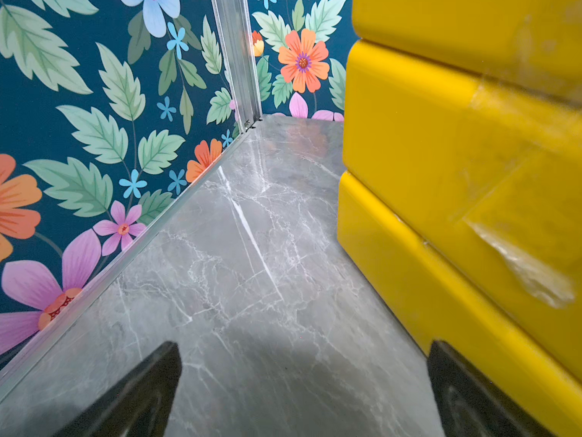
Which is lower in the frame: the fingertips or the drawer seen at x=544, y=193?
the fingertips
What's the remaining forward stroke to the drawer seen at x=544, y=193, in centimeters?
0.9
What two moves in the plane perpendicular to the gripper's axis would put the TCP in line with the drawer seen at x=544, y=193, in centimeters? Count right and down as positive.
[+7.2, -5.7]
